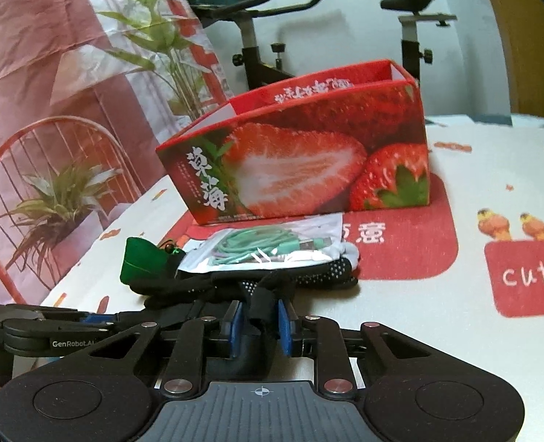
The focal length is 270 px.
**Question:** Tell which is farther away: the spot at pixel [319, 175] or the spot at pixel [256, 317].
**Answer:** My answer is the spot at pixel [319, 175].

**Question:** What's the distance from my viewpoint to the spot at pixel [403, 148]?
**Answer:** The camera is 22.2 cm from the spot at pixel [403, 148].

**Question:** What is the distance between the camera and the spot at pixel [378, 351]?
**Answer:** Depth: 6.8 cm.

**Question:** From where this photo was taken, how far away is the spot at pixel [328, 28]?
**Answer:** That's 96.0 cm.

